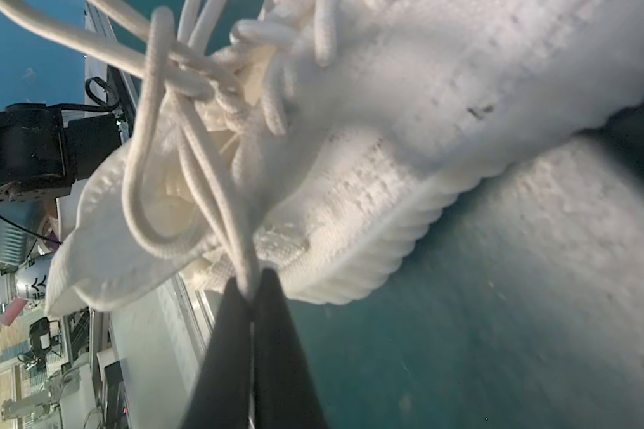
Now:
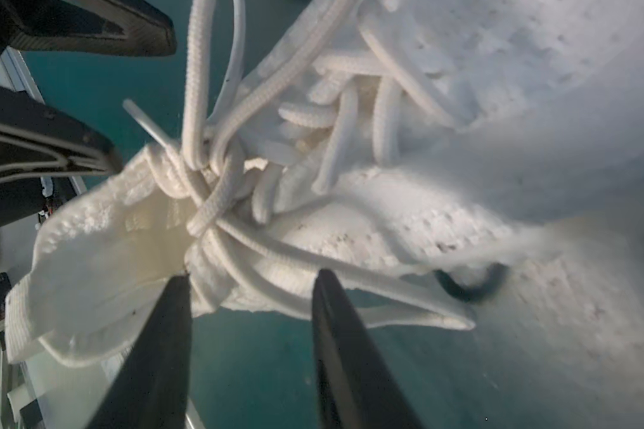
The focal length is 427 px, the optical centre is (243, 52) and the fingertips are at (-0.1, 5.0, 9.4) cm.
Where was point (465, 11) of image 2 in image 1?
out of view
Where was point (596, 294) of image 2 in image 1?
[602, 171]
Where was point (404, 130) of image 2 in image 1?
out of view
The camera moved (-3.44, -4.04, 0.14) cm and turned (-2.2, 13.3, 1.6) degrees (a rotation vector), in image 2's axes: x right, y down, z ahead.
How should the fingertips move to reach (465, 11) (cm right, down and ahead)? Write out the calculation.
Same point in image 1: out of view, so can't triangulate
Depth by eye ≈ 9.1 cm
Right of the camera = (x - centre x) · depth / focal length = (465 - 243) · 9.1 / 427 = 4.7 cm
Down from the camera = (y - centre y) · depth / focal length = (11 - 52) · 9.1 / 427 = -0.9 cm
From the fingertips = (right, down, depth) - fingertips = (4.7, -0.9, 9.1) - (-0.1, 5.0, 9.4) = (4.8, -5.9, -0.3) cm
Between the fingers? no
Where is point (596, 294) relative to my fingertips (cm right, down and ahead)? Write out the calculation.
Same point in image 1: (602, 171)
Lens distortion: small
With the camera's turn undone = (602, 171) rotated by (2.2, -13.3, -1.6) degrees = (458, 131)
Shift in y = 131 - 294 = -163 px
Pixels from centre = 131 - 52 = 79 px
Depth = (focal length · move down - pixels from centre · move ahead) / shift = (427 · (-4.04) - 79 · 0.14) / (-163) = (-1725.08 - 11.06) / (-163) = -1736.14 / (-163) = 10.7 cm
Right of the camera ≈ 8.9 cm
Down from the camera ≈ 5.7 cm
From the fingertips = (right, down, depth) - fingertips = (8.9, 5.7, 10.7) - (-0.1, 5.0, 9.4) = (9.0, 0.7, 1.3) cm
Between the fingers? no
